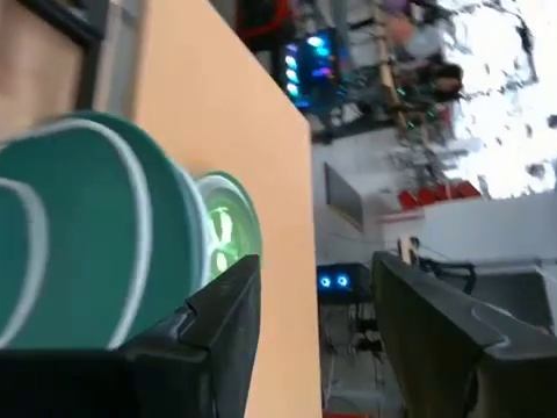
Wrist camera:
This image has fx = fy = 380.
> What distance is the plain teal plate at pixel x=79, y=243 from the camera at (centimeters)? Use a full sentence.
In camera coordinates, the plain teal plate at pixel x=79, y=243 has a depth of 23 centimeters.
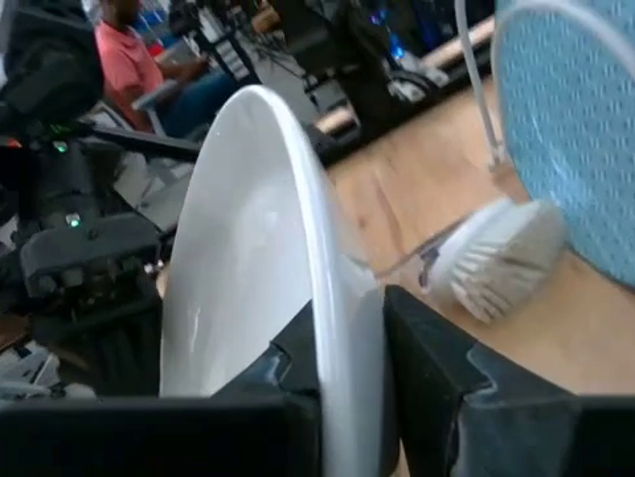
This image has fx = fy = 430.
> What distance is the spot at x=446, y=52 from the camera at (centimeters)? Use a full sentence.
In camera coordinates, the spot at x=446, y=52 has a depth of 62 centimeters.
